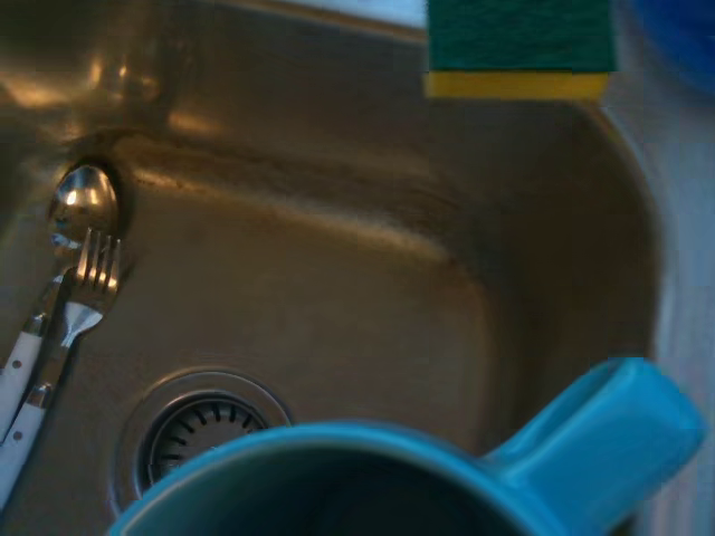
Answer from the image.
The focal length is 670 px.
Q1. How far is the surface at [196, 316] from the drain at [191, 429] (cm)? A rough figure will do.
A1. They're about 7 cm apart.

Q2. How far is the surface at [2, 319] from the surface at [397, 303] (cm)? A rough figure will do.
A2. They're about 25 cm apart.

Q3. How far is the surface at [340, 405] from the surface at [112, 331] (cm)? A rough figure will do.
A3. They're about 15 cm apart.

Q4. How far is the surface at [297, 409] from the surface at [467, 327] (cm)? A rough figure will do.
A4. They're about 12 cm apart.

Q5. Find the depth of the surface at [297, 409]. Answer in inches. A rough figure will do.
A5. Roughly 16 in from the viewpoint.

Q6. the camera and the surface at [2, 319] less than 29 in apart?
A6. Yes.

